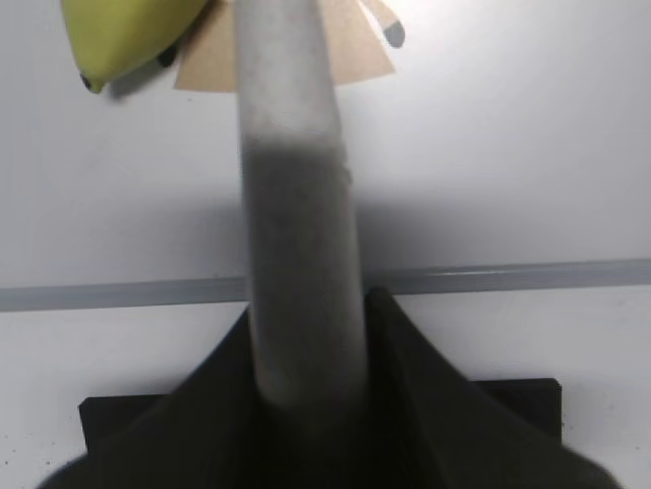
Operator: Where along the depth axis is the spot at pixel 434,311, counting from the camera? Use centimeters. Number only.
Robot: 15.3
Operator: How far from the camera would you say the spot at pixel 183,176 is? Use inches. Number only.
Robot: 5.7
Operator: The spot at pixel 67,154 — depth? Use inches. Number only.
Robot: 5.8
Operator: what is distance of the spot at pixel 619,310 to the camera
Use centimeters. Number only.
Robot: 14.5
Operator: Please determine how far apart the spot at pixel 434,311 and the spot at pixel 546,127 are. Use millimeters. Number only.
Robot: 61
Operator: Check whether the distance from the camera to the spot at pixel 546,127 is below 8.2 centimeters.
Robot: no
